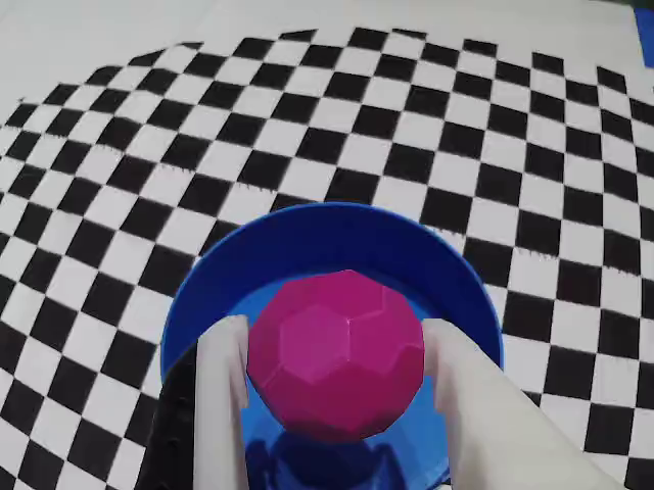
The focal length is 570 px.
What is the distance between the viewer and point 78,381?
18.2 centimetres

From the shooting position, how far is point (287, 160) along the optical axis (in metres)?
0.241

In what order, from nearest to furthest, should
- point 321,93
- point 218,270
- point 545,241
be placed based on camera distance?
point 218,270, point 545,241, point 321,93

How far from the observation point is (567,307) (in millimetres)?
206

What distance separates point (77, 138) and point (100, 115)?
18 mm

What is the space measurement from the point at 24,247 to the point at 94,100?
0.093 m

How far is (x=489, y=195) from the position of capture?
234mm

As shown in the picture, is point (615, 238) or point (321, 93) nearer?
point (615, 238)

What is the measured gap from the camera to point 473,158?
0.245 metres

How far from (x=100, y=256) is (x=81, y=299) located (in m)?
0.021

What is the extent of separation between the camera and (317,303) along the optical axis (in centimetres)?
11.1

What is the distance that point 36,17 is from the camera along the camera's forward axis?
0.312 m

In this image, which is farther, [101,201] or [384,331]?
[101,201]

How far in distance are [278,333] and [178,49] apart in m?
0.232

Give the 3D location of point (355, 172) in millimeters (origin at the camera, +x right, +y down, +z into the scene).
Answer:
(-5, -30, 239)

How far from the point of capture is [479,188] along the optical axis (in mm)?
236

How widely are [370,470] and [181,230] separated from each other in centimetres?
12.1

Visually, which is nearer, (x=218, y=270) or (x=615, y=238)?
(x=218, y=270)

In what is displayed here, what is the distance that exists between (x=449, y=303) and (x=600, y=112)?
0.151m

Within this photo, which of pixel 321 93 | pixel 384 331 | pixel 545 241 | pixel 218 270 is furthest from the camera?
pixel 321 93

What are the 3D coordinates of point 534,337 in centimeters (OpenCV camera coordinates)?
(6.2, 3.6, 19.9)

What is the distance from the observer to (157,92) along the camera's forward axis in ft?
0.863

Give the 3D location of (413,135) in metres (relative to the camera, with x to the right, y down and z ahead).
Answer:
(0.021, -0.048, 0.251)
